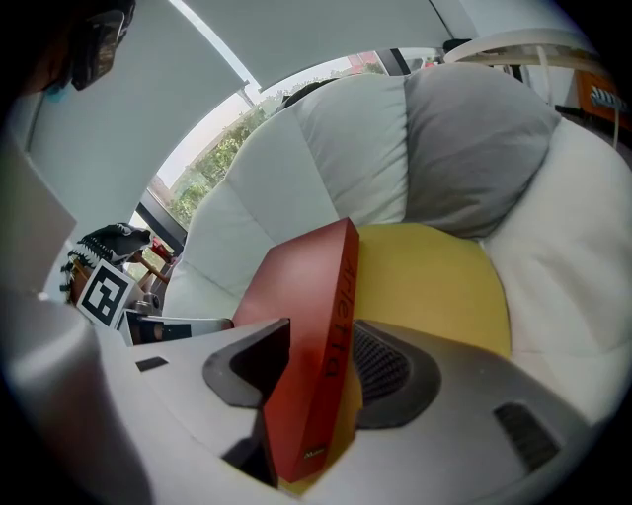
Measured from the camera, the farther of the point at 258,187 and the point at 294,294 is the point at 258,187.
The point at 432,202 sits 17 centimetres from the camera.
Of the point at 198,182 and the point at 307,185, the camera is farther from the point at 198,182.
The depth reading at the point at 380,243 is 20 centimetres.
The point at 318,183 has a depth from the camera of 27 centimetres.
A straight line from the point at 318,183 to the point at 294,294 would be 22 centimetres long.
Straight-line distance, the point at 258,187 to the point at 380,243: 27 centimetres.
